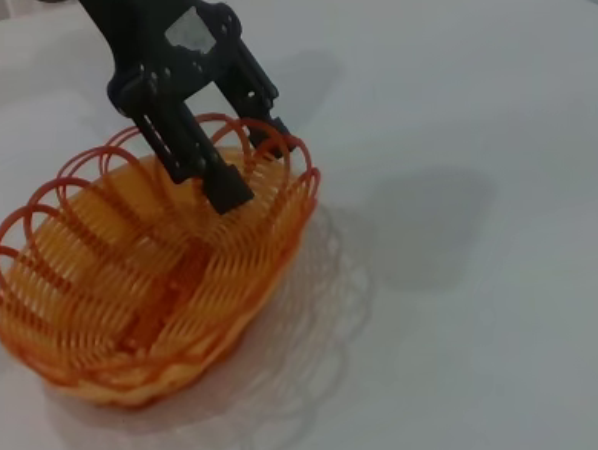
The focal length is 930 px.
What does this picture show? A black robot gripper reaches over the rim of an orange-brown woven basket on a pale, plain surface.
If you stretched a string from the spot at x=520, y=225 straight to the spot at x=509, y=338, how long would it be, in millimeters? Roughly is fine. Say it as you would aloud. eighty millimetres
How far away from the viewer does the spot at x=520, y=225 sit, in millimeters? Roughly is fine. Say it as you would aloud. four hundred thirty-four millimetres
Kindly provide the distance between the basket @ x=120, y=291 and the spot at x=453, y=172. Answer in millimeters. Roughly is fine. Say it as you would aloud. one hundred seventy-eight millimetres
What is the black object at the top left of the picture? It is a robot gripper with two fingers.
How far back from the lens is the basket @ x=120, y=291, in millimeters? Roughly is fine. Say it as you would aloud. four hundred fourteen millimetres
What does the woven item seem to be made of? It seems to be made of wicker or woven plastic strands.
